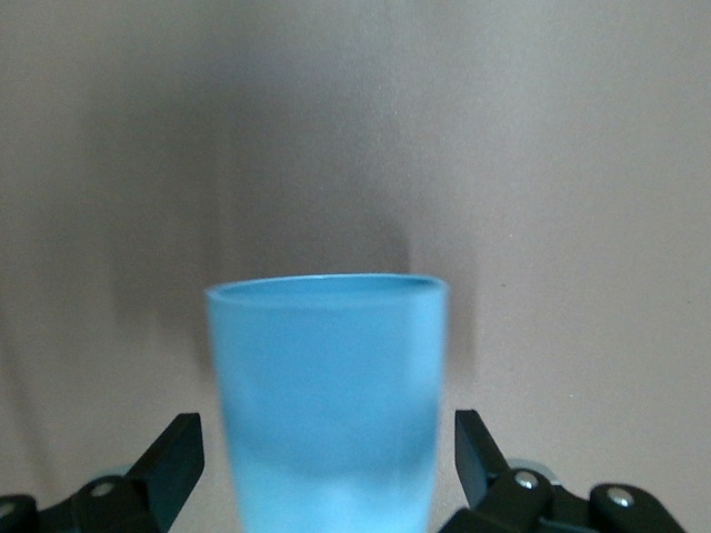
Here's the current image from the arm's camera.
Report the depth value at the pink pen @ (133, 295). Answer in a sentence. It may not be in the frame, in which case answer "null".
null
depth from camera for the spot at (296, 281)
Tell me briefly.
Around 17.7 cm.
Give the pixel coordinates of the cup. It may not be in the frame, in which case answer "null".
(328, 389)
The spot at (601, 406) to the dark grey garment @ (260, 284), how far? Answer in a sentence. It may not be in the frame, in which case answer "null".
null
